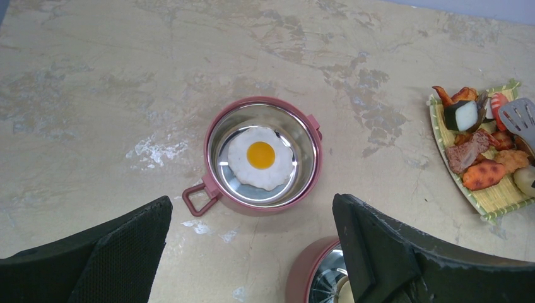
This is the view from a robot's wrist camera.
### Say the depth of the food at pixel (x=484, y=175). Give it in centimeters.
41.3 centimeters

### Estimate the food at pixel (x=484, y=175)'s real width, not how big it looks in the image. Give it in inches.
1.4 inches

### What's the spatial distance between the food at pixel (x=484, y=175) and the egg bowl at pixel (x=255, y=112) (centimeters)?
36.4 centimeters

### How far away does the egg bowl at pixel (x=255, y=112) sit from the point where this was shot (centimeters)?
35.8 centimeters

